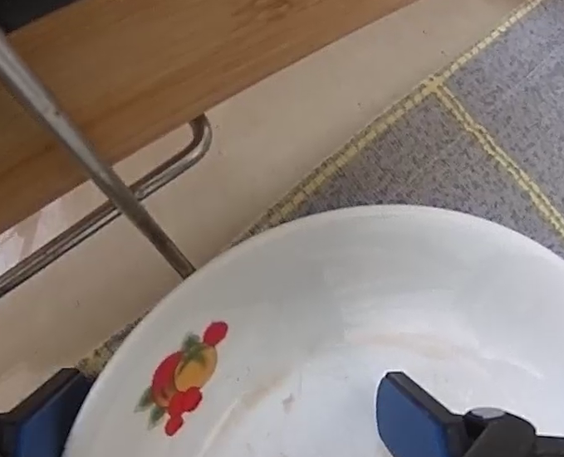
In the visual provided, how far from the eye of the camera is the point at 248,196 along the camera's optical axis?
7.25 inches

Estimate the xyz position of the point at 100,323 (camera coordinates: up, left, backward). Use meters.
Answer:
(-0.026, 0.049, -0.162)

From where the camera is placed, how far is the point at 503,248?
154 millimetres

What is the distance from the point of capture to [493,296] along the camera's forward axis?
159mm

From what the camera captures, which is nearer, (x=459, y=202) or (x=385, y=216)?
(x=385, y=216)

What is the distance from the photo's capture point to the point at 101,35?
10.0 centimetres

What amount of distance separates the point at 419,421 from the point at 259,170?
9.6cm

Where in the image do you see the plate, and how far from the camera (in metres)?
(409, 308), 0.160 metres

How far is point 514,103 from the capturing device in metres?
0.222

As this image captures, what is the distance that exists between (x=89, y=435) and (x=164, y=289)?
59 millimetres

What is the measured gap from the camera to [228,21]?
12.0 centimetres

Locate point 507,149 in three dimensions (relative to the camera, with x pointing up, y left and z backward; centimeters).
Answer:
(2.9, -8.2, -21.4)

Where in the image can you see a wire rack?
(45, 110)

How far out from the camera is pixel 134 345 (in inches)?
4.86

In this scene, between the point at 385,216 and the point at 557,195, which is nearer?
the point at 385,216

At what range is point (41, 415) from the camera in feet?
0.350

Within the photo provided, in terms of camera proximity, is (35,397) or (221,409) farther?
(221,409)

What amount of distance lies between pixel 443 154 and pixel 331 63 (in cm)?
5.0

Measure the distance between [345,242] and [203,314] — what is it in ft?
0.127
